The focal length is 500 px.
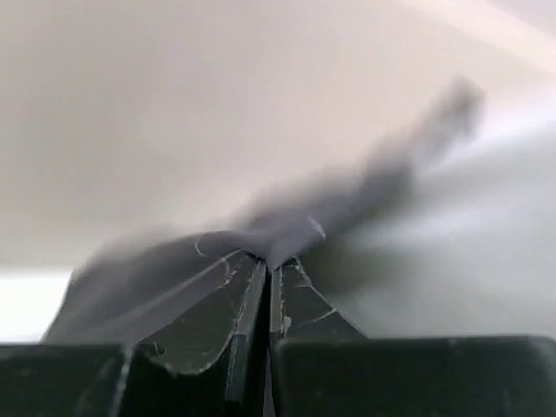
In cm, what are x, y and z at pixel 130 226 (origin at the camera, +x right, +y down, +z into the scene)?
(-20.7, 2.5, 69.5)

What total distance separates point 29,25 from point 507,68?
25.59 inches

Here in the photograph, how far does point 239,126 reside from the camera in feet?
2.09

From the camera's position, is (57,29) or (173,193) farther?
(173,193)

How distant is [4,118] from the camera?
523mm

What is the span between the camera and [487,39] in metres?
0.69

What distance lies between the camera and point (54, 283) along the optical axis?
0.69 meters

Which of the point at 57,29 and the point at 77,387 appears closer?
the point at 77,387

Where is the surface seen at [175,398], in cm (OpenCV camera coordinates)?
(-0.9, 1.7, 4.4)

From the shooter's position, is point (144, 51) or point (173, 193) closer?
point (144, 51)

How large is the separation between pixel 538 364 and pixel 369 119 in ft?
2.30

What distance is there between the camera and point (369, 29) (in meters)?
0.61

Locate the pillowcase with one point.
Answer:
(298,224)

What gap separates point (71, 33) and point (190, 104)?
0.497ft

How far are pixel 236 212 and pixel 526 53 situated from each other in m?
0.50

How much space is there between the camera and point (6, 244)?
2.112 feet

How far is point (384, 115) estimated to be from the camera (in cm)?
71.6

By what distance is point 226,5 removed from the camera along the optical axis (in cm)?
52.1
